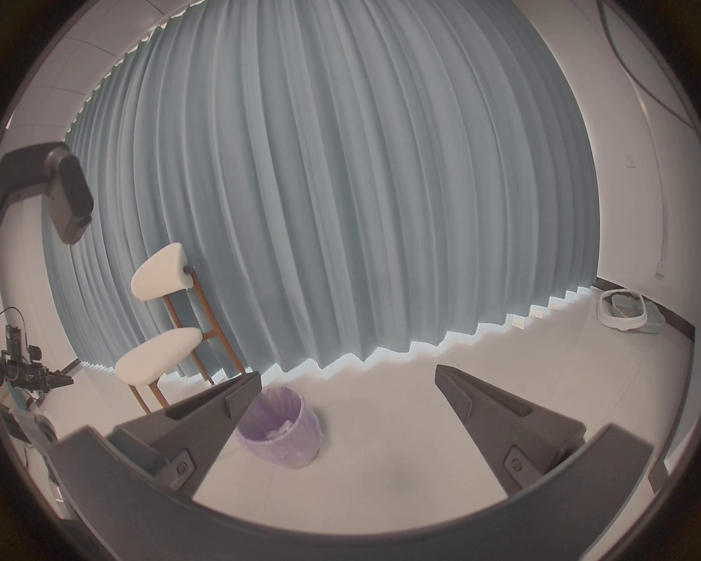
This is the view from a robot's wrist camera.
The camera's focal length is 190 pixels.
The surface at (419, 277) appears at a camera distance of 0.772 m.
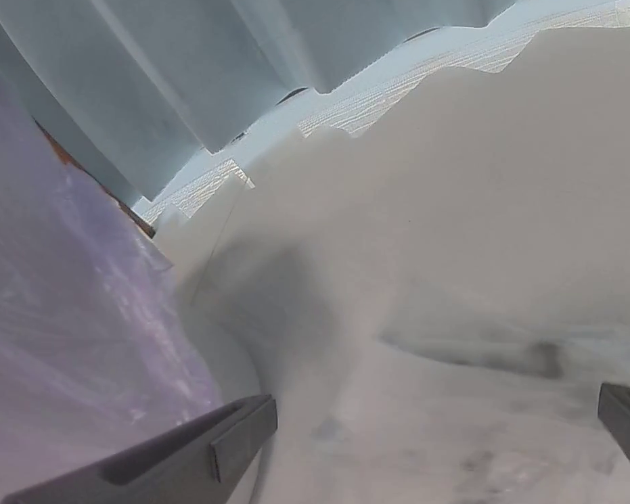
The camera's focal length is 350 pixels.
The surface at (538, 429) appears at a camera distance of 0.114 m.
